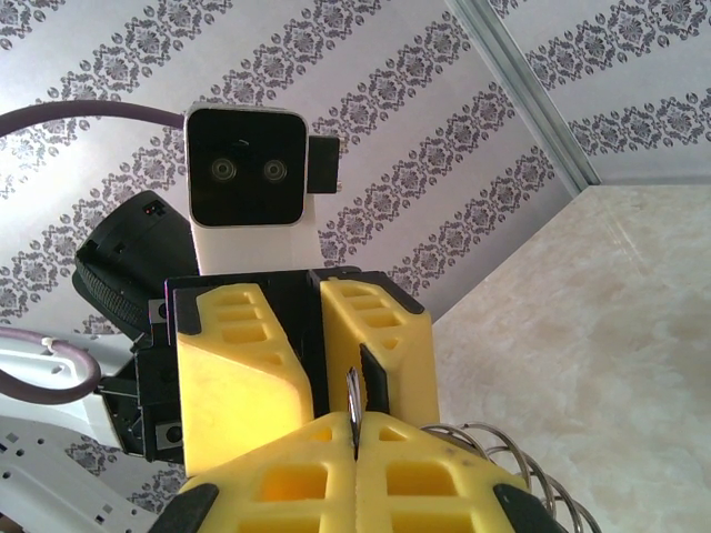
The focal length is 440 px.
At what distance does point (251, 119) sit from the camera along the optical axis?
0.511 feet

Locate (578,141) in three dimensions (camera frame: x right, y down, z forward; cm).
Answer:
(37.8, -22.0, 73.7)

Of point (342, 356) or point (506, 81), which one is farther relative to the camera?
point (506, 81)

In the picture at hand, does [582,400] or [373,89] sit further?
[373,89]

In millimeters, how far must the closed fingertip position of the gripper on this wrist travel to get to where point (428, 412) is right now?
24

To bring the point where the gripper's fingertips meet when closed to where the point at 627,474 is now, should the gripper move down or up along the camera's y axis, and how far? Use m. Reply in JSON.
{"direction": "down", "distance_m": 0.121}

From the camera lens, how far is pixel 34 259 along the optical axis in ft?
2.142

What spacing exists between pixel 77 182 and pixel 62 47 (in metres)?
0.187

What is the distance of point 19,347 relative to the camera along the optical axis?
11.82 inches

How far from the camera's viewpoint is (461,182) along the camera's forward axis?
2.468ft

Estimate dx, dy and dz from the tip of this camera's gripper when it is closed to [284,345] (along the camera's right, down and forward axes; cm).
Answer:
(-1.7, -1.8, 1.1)

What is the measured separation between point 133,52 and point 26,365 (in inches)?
20.37

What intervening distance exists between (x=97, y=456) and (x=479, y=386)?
63.3 centimetres

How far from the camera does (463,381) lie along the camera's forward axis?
55.4cm

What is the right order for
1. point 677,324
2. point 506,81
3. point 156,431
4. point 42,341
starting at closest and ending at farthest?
point 156,431, point 42,341, point 677,324, point 506,81

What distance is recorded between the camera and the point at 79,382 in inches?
10.67

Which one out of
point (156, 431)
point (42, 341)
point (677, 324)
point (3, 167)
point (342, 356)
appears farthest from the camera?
point (3, 167)

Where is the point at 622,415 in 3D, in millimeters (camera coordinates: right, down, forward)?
(229, 124, 370)

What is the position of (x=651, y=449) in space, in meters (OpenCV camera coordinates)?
(0.228, 0.137, 0.333)

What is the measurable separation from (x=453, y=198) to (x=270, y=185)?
24.77 inches

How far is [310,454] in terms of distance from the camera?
7.3cm

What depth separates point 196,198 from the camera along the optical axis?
0.158 metres

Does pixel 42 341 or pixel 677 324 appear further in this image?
pixel 677 324

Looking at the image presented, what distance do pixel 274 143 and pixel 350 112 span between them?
1.887ft

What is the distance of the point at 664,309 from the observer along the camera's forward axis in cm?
42.8

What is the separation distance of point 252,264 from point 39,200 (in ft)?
2.105

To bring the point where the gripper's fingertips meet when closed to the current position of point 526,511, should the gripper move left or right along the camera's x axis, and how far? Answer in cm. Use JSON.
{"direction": "right", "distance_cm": 2.2}
